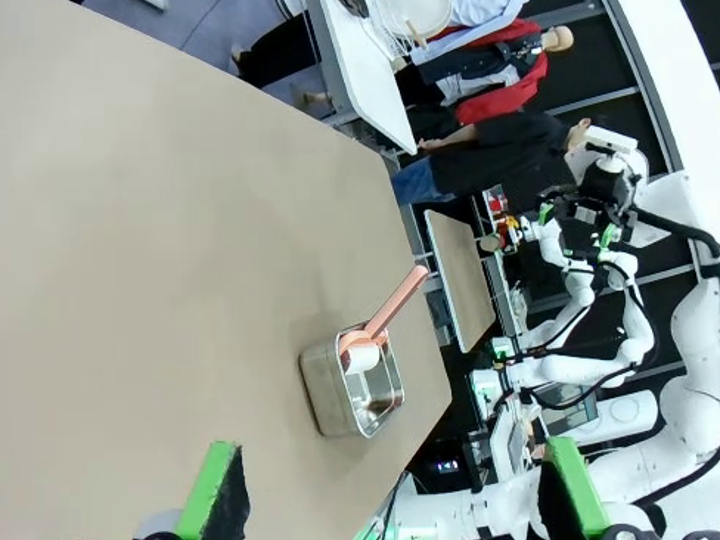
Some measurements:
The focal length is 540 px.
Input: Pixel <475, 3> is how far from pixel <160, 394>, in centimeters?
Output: Somewhere around 220.8 centimeters.
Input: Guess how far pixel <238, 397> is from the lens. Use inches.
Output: Approximately 18.9 inches.
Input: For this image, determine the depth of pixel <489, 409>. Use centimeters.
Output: Roughly 203.4 centimeters from the viewpoint.
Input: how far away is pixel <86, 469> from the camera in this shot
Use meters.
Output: It's about 0.301 meters away.
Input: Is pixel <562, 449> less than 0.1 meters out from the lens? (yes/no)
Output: no
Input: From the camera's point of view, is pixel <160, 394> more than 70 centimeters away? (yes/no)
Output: no
